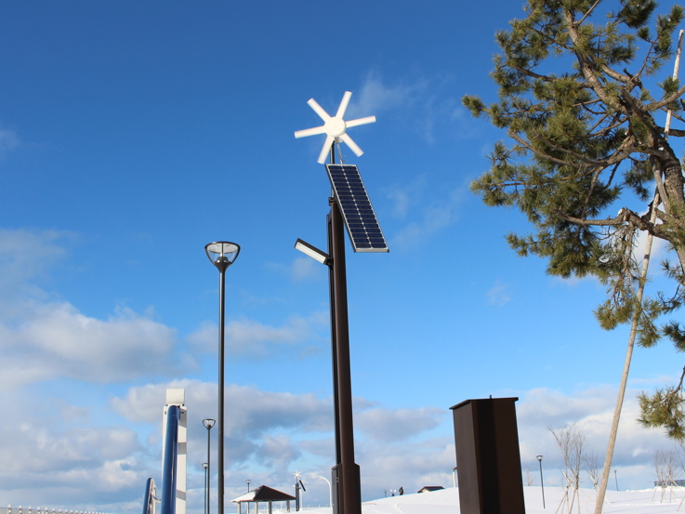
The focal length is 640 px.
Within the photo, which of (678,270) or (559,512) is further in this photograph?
(559,512)

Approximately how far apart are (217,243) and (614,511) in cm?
1635

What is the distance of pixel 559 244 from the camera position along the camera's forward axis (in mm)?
11790

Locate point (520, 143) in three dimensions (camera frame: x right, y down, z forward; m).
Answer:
(3.17, -2.02, 11.31)

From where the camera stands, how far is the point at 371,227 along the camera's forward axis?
10.3 metres

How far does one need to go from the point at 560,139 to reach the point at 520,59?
2452mm

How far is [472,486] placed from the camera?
960 centimetres

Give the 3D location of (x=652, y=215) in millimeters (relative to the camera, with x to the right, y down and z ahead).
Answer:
(5304, -718, 10848)

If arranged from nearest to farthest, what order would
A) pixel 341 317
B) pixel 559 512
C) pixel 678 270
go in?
pixel 341 317 → pixel 678 270 → pixel 559 512

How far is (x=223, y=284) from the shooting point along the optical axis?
11958mm

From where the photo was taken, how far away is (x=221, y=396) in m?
11.1

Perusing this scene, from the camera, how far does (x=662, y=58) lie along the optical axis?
35.0 ft

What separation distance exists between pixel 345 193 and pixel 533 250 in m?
3.84

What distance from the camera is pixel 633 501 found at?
89.3 feet

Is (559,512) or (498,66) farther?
(559,512)

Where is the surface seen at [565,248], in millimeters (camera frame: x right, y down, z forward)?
(4156, -160, 11861)

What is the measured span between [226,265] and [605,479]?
24.2 ft

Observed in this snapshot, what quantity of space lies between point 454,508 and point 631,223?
48.4ft

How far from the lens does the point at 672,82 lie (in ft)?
31.3

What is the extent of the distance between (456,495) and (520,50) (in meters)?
20.3

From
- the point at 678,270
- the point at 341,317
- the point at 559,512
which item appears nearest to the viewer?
the point at 341,317

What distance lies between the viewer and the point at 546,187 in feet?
37.7

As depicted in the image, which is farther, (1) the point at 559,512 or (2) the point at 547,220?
(1) the point at 559,512
